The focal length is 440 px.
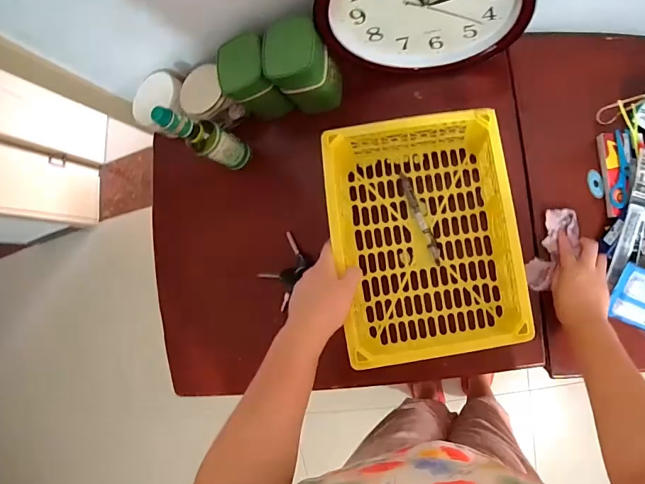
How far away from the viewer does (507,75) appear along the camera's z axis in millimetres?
604

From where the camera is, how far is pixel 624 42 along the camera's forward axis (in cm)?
54.5

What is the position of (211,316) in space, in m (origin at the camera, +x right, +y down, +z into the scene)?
(-0.196, 0.121, 0.731)

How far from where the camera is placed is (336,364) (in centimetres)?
65.5

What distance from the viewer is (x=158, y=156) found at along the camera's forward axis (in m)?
0.786

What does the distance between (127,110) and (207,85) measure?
0.171 meters

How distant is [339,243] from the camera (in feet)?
1.763

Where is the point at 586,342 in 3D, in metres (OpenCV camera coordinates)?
(0.308, 0.118, 0.436)

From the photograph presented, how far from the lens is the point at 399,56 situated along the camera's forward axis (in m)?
0.613

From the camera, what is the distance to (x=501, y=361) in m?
0.595

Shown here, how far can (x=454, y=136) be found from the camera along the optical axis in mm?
570

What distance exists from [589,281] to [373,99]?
42.8 cm

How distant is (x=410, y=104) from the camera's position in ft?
2.162

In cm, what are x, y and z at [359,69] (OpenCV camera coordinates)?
(4.2, -26.6, 63.8)
